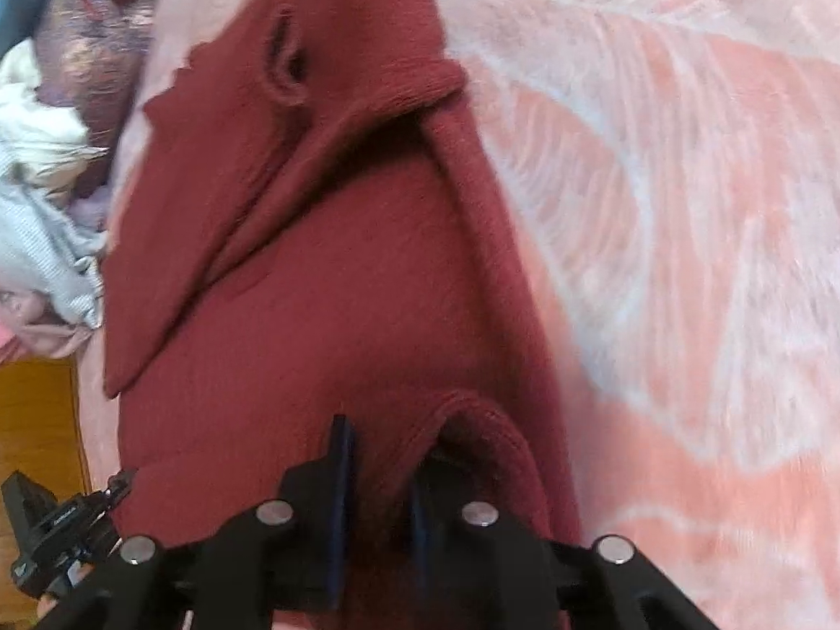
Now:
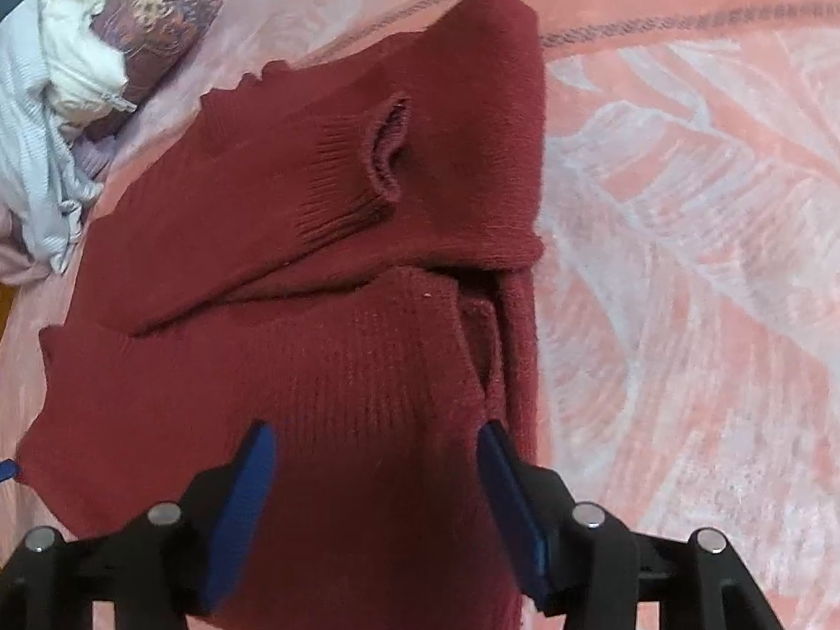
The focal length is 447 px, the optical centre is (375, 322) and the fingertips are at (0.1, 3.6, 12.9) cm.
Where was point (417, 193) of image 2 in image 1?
[325, 86]
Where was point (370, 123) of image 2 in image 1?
[260, 46]
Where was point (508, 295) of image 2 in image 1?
[434, 135]
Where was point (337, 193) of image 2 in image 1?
[259, 124]
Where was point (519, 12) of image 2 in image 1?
out of view
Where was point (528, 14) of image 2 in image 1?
out of view
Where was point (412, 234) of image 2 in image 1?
[329, 124]
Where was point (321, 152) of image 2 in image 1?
[241, 97]
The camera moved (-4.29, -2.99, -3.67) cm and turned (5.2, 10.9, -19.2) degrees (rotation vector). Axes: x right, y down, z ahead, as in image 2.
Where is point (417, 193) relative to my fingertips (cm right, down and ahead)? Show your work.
Match in image 1: (325, 86)
Lens distortion: noticeable, but triangulation still works here
With the camera's turn undone = (325, 86) rotated by (-5.2, -10.9, 19.2) degrees = (315, 113)
Disparity in x = 315 − 417 = -102 px
Pixels from centre = 315 − 375 = -60 px
Depth = (focal length × move right − pixels from centre × move ahead) ÷ disparity = (447 × (-4.29) − (-60) × (-3.67)) ÷ (-102) = (-1917.63 − 220.2) ÷ (-102) = -2137.83 ÷ (-102) = 21.0 cm
Right of the camera = (x − centre x) × depth ÷ focal length = (417 − 375) × 21.0 ÷ 447 = 2.0 cm
Down from the camera = (y − centre y) × depth ÷ focal length = (193 − 322) × 21.0 ÷ 447 = -6.1 cm
Offset = (right, down, depth) − fingertips = (2.0, -6.1, 21.0) − (0.1, 3.6, 12.9) = (1.9, -9.7, 8.1) cm
Is that point where the fingertips would close? no
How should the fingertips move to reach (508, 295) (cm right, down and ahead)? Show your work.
Match in image 1: (434, 135)
Lens distortion: small
With the camera's turn undone = (434, 135) rotated by (-5.2, -10.9, 19.2) degrees = (398, 198)
Disparity in x = 398 − 508 = -110 px
Pixels from centre = 398 − 375 = 23 px
Depth = (focal length × move right − pixels from centre × move ahead) ÷ disparity = (447 × (-4.29) − 23 × (-3.67)) ÷ (-110) = (-1917.63 − (-84.41)) ÷ (-110) = -1833.22 ÷ (-110) = 16.7 cm
Right of the camera = (x − centre x) × depth ÷ focal length = (508 − 375) × 16.7 ÷ 447 = 5.0 cm
Down from the camera = (y − centre y) × depth ÷ focal length = (295 − 322) × 16.7 ÷ 447 = -1.0 cm
Offset = (right, down, depth) − fingertips = (5.0, -1.0, 16.7) − (0.1, 3.6, 12.9) = (4.9, -4.6, 3.8) cm
Is that point where the fingertips would close? no
